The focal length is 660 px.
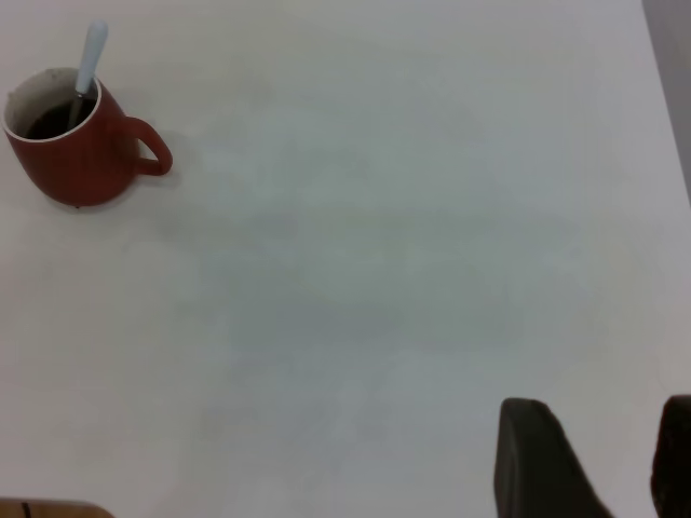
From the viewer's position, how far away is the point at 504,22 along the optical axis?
0.664m

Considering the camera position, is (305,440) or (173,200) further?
(173,200)

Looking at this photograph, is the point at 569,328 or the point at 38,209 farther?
the point at 38,209

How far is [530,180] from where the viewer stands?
0.570 meters

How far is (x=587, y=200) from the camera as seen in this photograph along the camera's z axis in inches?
22.02

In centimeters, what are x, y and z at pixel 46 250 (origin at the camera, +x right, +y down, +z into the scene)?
(-24.2, -1.1, 54.7)

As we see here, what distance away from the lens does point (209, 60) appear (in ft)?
2.120

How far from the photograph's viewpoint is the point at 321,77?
24.93 inches

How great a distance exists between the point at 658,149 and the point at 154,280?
44.8 centimetres

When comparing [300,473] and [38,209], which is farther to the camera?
[38,209]

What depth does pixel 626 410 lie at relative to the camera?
0.472 meters

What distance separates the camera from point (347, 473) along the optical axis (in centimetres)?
45.5

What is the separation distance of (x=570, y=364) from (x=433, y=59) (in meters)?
0.322

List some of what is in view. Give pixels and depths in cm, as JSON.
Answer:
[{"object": "cup", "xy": [77, 162], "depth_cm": 51.2}]

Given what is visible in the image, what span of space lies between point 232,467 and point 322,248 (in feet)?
0.610

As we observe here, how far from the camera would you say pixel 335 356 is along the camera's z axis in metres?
0.497

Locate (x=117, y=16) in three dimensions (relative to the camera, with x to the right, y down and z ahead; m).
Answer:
(-0.228, -0.254, 0.678)

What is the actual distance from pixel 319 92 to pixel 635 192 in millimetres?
296
